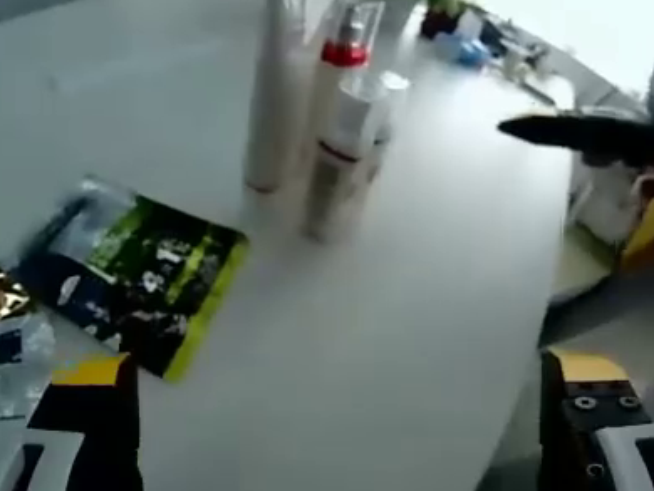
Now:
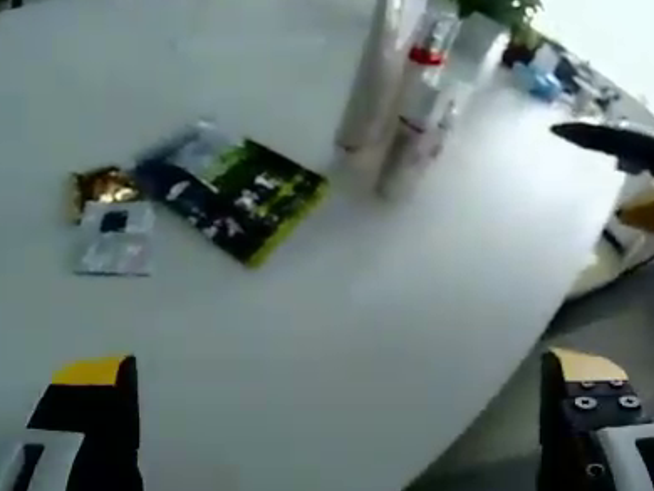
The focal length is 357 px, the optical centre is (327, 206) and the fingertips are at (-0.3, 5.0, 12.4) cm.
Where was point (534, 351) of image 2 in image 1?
[531, 372]
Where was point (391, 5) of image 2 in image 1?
out of view
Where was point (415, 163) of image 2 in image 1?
[351, 195]
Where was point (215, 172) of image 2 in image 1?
[106, 253]
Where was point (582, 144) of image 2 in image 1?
[540, 138]
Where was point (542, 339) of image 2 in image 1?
[535, 358]
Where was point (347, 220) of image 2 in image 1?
[279, 282]
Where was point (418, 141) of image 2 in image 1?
[352, 170]
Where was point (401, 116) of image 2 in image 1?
[322, 140]
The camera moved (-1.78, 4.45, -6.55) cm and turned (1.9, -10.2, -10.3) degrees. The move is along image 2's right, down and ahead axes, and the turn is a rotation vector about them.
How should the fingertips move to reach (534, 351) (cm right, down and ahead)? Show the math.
Match in image 1: (531, 372)
Lens distortion: too large to triangulate
Depth ≈ 24.3 cm
Right of the camera ≈ 17.2 cm
Down from the camera ≈ 12.0 cm
Offset = (right, down, depth) − fingertips = (17.2, 12.0, 24.3) − (-0.3, 5.0, 12.4) = (17.5, 7.0, 11.9) cm
If I closed now, would that point be between the fingertips? no
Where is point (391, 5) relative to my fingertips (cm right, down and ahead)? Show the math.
Match in image 1: out of view, so can't triangulate
Depth ≈ 22.7 cm
Right of the camera ≈ 4.6 cm
Down from the camera ≈ -14.6 cm
Offset = (right, down, depth) − fingertips = (4.6, -14.6, 22.7) − (-0.3, 5.0, 12.4) = (4.9, -19.6, 10.3) cm
If I closed now, would that point be between the fingertips? no
